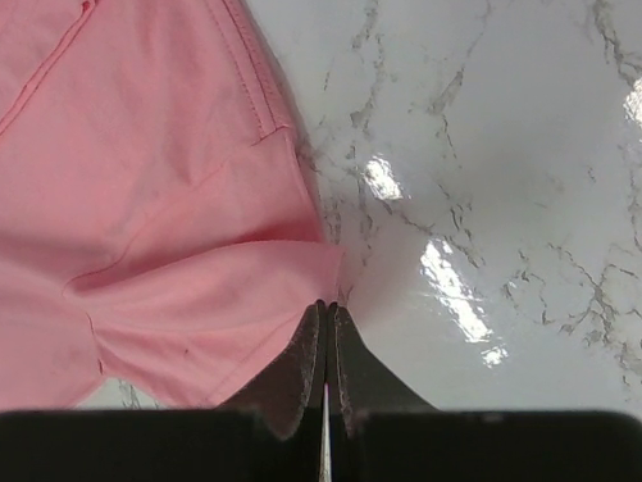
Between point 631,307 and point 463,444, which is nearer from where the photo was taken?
point 463,444

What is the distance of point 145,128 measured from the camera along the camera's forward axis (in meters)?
0.209

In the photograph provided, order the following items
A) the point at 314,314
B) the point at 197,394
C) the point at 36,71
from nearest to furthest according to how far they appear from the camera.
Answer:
the point at 314,314 → the point at 36,71 → the point at 197,394

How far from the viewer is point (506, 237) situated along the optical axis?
0.163m

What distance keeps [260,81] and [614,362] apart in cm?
15.4

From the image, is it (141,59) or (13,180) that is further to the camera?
(13,180)

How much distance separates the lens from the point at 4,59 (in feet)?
0.765

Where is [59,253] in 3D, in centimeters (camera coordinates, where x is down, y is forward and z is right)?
(0.6, 26.3, -13.6)

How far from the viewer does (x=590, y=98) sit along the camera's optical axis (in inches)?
5.47

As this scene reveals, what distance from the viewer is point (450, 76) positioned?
15.3 cm

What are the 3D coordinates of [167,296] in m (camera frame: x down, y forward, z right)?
(0.025, 0.224, -0.068)

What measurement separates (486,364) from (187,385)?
148 mm

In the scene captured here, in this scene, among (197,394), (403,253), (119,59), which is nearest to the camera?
(403,253)

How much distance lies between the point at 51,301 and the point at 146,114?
137 millimetres

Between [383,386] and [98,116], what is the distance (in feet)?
0.618

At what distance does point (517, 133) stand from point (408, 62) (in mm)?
40

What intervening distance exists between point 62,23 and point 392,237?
6.28 inches

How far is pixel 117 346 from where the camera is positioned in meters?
0.267

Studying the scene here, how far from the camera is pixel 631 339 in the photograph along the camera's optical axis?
0.516 ft

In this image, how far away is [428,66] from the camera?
0.508ft

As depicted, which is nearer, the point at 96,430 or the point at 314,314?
the point at 96,430

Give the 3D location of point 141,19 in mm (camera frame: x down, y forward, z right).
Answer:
(-84, 192, -68)

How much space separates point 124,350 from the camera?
0.265 meters
